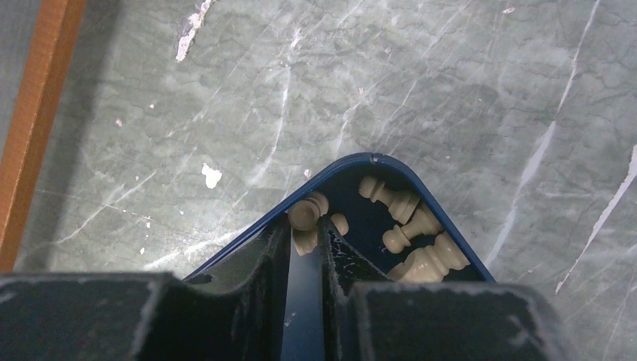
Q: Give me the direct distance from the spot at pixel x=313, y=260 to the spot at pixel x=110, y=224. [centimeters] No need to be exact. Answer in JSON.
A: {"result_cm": 12}
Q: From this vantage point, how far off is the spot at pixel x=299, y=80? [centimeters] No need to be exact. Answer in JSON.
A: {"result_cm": 17}
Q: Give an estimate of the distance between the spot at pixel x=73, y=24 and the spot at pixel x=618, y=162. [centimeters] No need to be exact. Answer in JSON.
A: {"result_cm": 27}
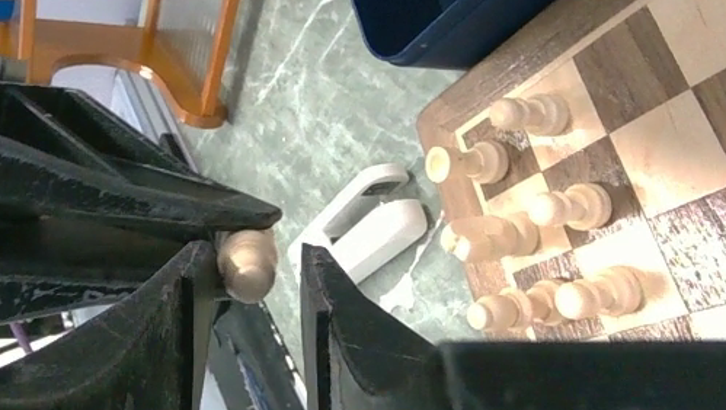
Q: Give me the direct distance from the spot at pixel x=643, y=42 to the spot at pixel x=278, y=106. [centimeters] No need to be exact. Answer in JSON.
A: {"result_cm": 28}
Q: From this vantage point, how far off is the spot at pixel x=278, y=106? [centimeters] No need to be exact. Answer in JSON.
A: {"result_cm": 45}
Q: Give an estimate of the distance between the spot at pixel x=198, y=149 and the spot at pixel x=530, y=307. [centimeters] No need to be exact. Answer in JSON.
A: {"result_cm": 41}
